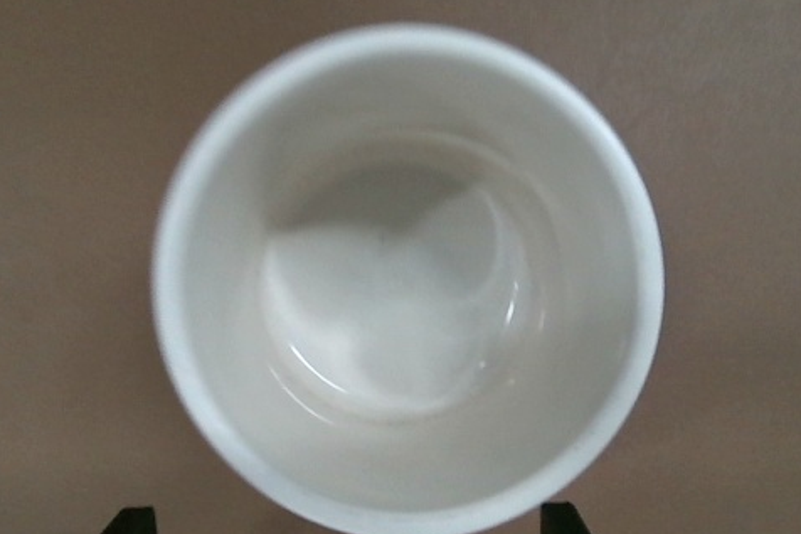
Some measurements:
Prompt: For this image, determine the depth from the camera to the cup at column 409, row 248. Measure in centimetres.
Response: I'd estimate 20.9 cm.

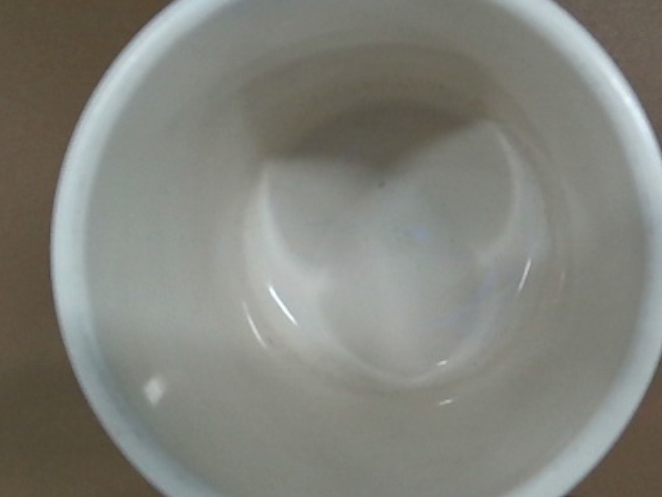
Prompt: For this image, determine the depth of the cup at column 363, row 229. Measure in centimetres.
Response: I'd estimate 18.5 cm.

